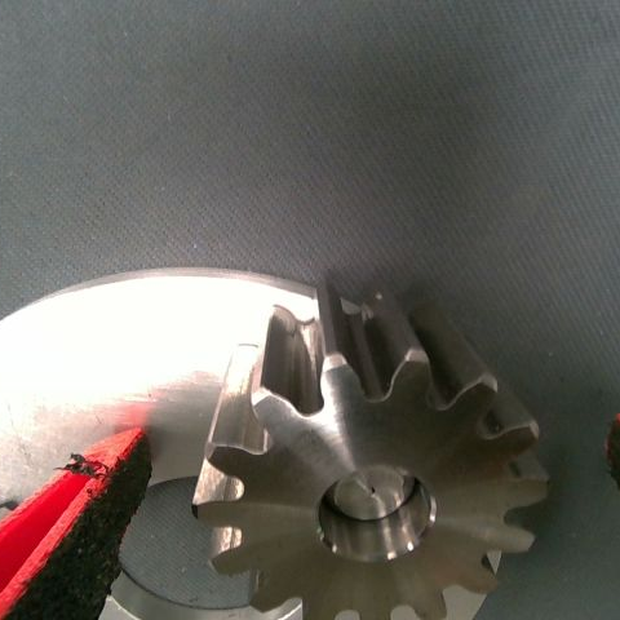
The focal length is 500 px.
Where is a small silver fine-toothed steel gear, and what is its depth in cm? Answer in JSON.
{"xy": [367, 464], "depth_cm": 7.0}
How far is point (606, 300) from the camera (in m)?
0.107
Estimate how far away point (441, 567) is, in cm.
7.8
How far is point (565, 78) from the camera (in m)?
0.090
